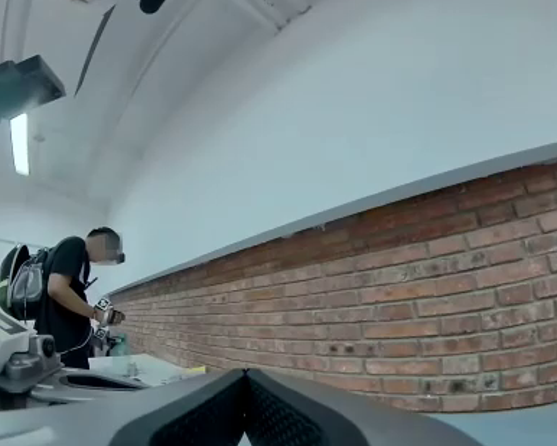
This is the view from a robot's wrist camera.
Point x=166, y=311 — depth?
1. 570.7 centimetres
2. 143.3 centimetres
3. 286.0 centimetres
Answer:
2.
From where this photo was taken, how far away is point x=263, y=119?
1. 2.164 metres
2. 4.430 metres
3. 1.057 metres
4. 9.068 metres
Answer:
3.
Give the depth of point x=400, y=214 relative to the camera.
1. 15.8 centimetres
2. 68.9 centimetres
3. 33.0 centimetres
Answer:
2.
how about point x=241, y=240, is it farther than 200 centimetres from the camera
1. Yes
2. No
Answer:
2.
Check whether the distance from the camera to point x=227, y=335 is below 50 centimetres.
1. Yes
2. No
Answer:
2.
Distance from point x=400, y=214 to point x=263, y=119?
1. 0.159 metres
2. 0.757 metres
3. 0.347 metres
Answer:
2.
